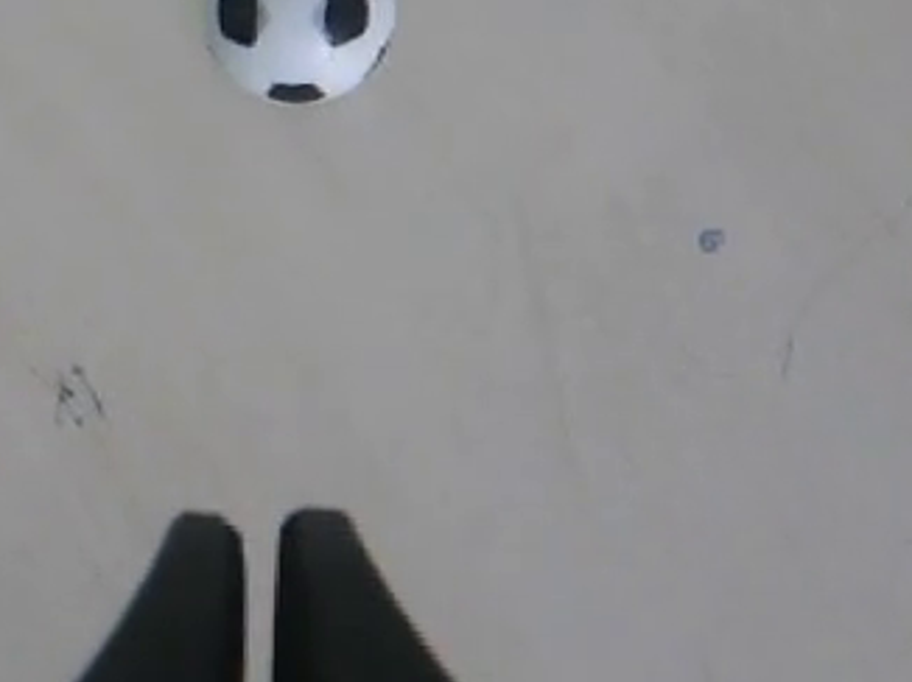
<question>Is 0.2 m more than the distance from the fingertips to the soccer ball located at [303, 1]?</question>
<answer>Yep</answer>
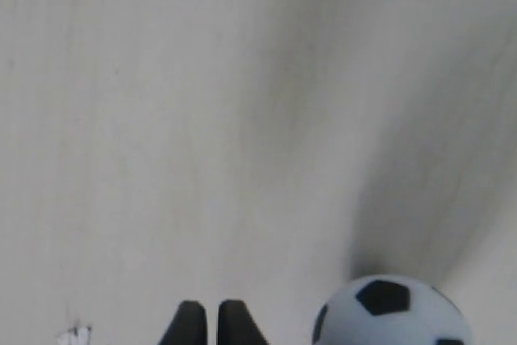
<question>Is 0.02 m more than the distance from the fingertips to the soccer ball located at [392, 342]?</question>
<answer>Nope</answer>
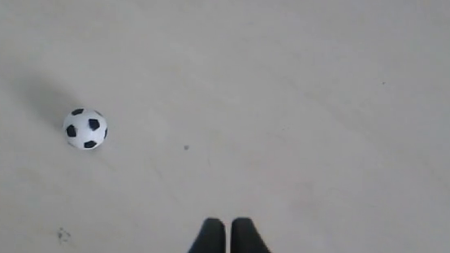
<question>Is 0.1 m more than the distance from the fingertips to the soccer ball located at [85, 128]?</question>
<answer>Nope</answer>
